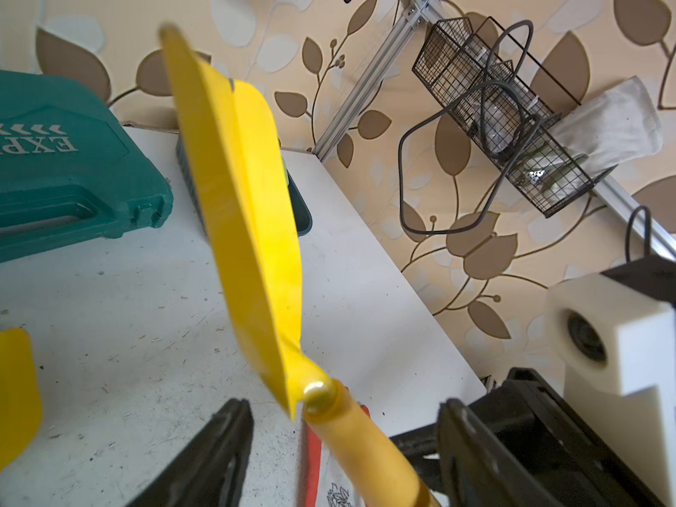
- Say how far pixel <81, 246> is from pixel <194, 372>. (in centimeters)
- ~16.9 centimeters.
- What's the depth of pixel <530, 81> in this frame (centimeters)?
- ~54.8 centimeters.
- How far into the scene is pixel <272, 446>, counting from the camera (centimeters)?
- ~29.9 centimeters.
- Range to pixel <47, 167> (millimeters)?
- ~268 millimeters.
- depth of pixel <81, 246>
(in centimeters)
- ~30.0 centimeters.
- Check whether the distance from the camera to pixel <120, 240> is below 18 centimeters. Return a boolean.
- False
